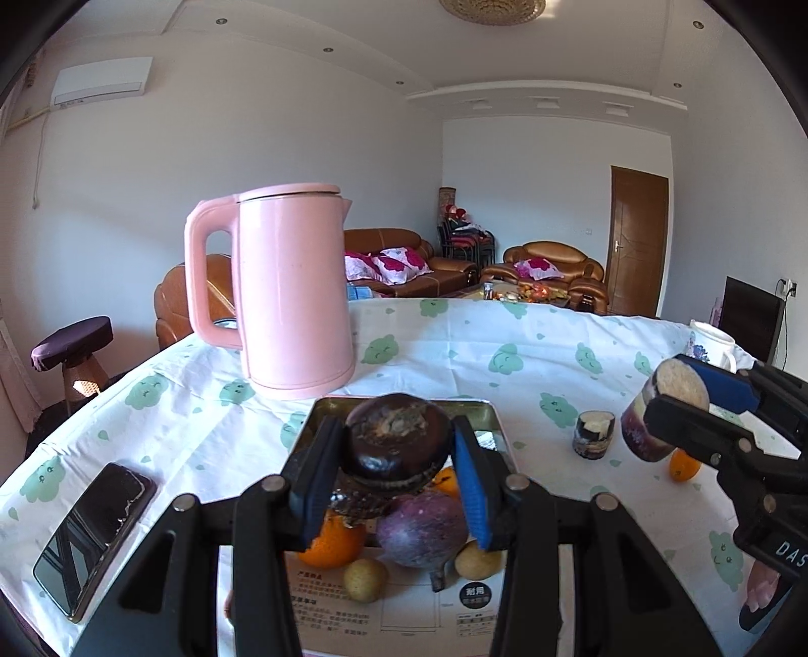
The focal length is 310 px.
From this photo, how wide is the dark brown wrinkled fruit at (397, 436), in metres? 0.037 metres
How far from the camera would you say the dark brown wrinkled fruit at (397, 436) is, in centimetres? 10.2 centimetres
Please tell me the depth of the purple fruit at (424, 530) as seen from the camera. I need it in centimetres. 13.5 centimetres
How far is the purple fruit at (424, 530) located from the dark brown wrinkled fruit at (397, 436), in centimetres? 7.1 centimetres
